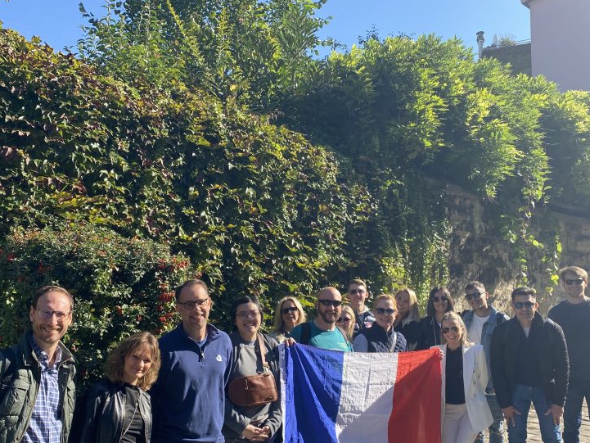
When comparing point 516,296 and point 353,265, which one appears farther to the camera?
point 353,265

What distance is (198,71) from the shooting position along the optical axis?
9082 millimetres

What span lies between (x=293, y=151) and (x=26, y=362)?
15.9 ft

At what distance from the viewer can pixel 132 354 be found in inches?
127

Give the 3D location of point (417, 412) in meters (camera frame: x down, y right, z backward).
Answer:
(1.66, 1.07, -5.10)

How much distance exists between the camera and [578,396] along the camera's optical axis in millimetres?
5630

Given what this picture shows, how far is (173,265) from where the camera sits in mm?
4263

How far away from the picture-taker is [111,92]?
564 cm

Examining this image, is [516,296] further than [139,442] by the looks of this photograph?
Yes

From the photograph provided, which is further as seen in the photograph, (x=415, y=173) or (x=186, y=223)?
(x=415, y=173)

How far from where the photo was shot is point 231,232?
6.14 meters

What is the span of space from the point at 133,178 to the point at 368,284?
3432 mm

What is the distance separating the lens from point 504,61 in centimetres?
2677

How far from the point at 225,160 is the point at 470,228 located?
5.29 metres

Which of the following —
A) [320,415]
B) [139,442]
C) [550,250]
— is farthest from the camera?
[550,250]

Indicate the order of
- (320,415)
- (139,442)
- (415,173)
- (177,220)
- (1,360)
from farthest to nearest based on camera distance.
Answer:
(415,173) > (177,220) > (320,415) > (139,442) > (1,360)

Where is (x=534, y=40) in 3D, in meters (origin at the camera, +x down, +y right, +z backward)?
(-6.65, 8.84, -22.66)

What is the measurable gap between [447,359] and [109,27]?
282 inches

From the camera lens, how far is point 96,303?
3.88 meters

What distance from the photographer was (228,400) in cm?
383

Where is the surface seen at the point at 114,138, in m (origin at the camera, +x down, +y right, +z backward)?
(-0.77, -1.70, -5.56)

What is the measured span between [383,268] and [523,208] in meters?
4.21

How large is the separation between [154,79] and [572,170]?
27.5ft
